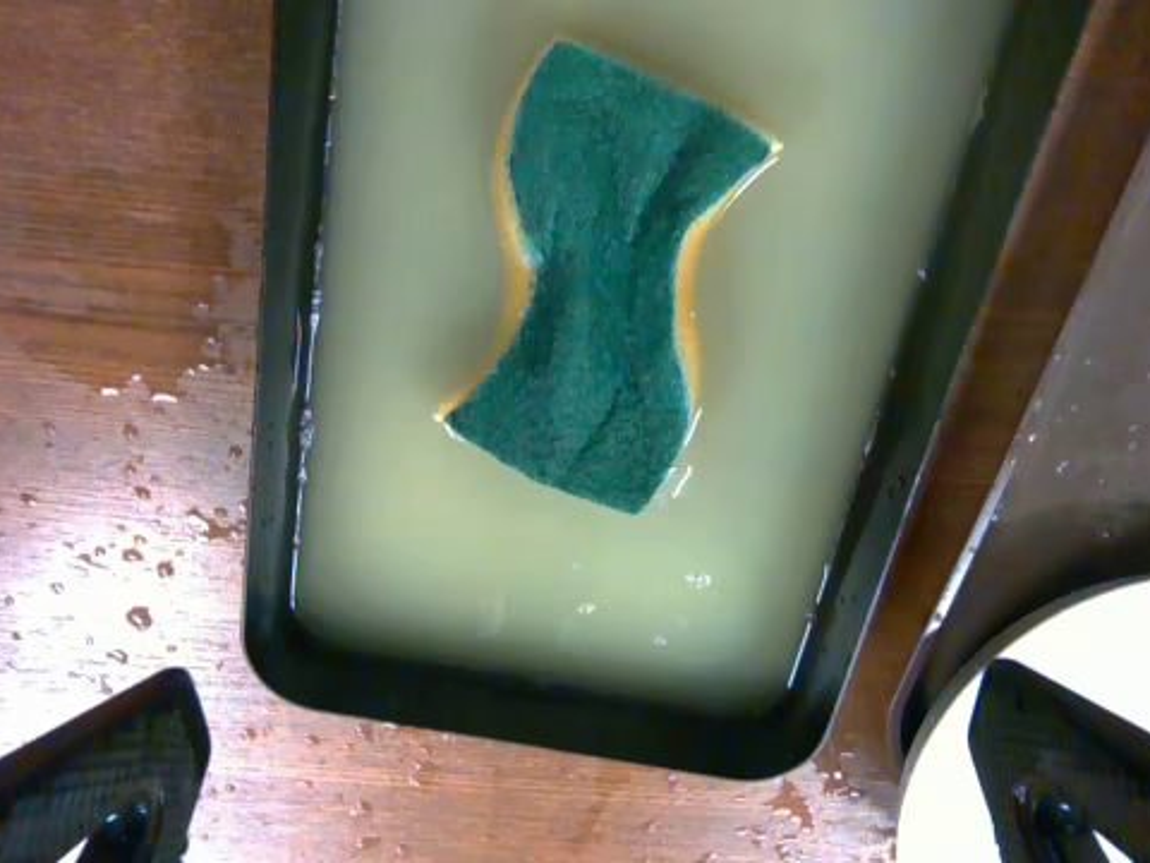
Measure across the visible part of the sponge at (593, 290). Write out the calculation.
Real span ≈ 12.1 cm
Edges: (536, 480), (657, 80)
Span in pixels = √((657 − 536)² + (480 − 80)²) = 418 px
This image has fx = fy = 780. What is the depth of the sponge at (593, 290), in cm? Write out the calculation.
Depth = focal length × real span ÷ span in pixels = 780 × 12.1 ÷ 418 = 22.6 cm
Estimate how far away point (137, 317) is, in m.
0.252
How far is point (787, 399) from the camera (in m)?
0.250
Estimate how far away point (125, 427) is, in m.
0.264
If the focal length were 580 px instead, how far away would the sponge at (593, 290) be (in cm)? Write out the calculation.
Depth = focal length × real span ÷ span in pixels = 580 × 12.1 ÷ 418 = 16.8 cm
